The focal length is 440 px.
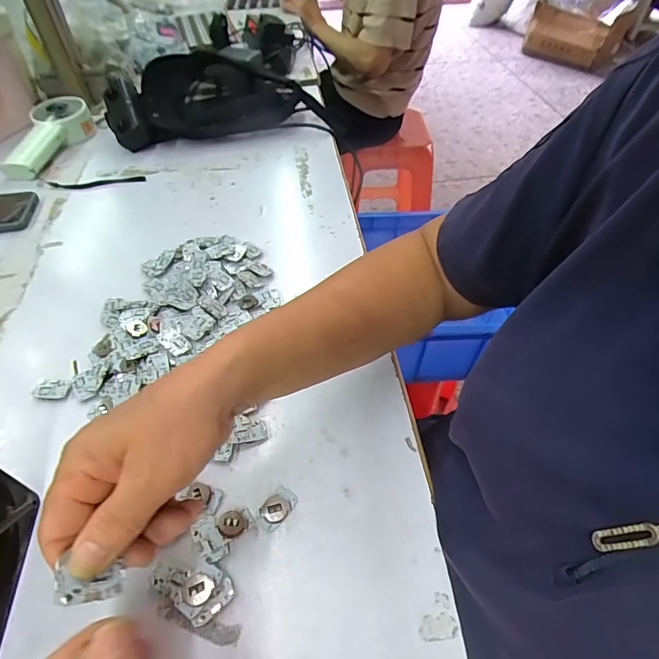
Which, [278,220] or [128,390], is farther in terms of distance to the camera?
[278,220]

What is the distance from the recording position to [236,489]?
12.71 inches

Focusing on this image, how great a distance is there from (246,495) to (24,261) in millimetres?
383

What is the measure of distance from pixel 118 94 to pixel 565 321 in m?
0.67

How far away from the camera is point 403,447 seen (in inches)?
13.45

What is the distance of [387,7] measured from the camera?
1004mm

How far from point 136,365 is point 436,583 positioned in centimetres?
28.6

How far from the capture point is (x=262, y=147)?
0.66 meters

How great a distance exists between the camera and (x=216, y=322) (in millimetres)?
411

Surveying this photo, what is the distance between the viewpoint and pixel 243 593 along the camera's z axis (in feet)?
0.92

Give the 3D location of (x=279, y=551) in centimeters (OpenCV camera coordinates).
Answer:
(-3.4, 15.0, 29.5)

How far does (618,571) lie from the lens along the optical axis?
0.17m

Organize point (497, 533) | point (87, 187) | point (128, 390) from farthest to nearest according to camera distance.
1. point (87, 187)
2. point (128, 390)
3. point (497, 533)

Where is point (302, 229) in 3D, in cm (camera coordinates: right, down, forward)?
(-3.2, -11.8, 51.9)

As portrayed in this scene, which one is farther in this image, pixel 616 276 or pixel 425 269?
pixel 425 269

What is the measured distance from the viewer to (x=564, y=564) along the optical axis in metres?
0.20

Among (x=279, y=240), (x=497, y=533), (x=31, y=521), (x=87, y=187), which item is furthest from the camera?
(x=87, y=187)

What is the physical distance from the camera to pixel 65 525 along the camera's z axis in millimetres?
210

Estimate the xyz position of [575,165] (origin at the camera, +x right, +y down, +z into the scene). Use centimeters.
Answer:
(12.9, -8.6, 22.9)

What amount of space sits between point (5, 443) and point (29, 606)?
130 mm

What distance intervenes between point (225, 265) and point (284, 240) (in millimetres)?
81

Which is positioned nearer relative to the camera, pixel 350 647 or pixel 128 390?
pixel 350 647

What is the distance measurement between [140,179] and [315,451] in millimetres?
463
